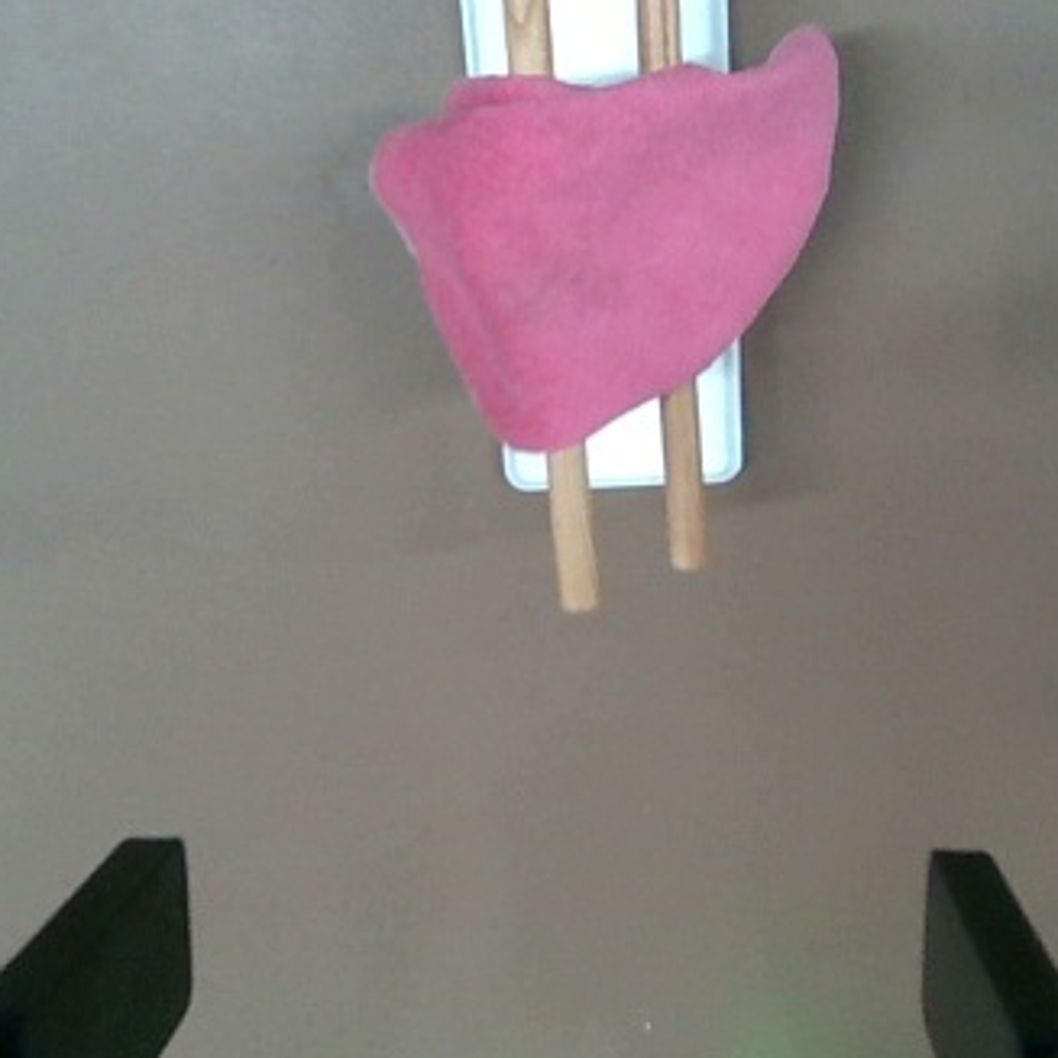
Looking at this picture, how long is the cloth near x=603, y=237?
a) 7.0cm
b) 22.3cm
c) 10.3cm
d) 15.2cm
d)
